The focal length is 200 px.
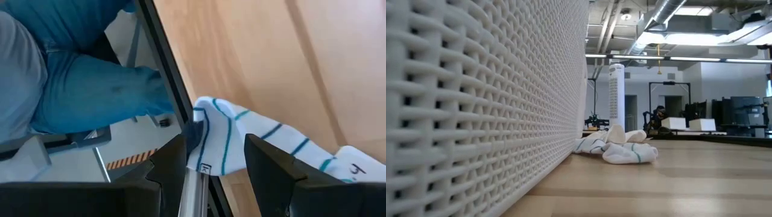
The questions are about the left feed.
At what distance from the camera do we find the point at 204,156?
15.0 cm

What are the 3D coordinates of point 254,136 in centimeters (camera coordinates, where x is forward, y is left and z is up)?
(10.0, -3.0, -1.4)

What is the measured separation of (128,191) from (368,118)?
14.5 cm

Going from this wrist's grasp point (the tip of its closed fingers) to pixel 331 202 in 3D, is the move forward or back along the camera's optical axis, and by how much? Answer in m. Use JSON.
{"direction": "back", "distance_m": 0.062}

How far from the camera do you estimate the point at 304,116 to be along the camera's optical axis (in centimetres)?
13.5

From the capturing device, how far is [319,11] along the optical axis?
0.12 metres

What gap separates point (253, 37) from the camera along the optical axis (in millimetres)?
142

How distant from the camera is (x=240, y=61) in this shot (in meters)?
0.15

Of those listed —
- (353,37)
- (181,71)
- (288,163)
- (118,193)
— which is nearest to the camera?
(118,193)

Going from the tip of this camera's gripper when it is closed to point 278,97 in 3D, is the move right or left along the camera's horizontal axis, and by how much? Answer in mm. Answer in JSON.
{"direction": "right", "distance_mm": 49}

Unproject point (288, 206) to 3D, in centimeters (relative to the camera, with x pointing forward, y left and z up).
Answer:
(6.5, -3.1, -3.2)

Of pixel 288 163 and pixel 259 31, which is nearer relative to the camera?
pixel 288 163

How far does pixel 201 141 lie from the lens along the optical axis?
0.15 meters

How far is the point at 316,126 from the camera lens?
0.434 ft

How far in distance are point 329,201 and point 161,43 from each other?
16.8cm

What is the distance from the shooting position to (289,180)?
0.06 metres

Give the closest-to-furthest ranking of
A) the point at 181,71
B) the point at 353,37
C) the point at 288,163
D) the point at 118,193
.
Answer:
1. the point at 118,193
2. the point at 288,163
3. the point at 353,37
4. the point at 181,71

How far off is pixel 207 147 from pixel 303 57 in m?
0.09

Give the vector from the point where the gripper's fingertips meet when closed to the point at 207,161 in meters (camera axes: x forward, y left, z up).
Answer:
(0.040, 0.001, -0.021)

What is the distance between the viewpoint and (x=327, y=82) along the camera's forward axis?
0.13 m

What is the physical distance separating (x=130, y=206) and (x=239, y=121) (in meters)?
0.10

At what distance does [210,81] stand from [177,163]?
0.09 m

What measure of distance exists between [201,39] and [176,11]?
34mm

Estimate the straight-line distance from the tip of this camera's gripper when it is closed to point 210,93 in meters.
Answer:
0.07

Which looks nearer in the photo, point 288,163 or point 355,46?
point 288,163

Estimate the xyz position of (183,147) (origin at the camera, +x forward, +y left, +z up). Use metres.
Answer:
(0.094, 0.006, -0.018)
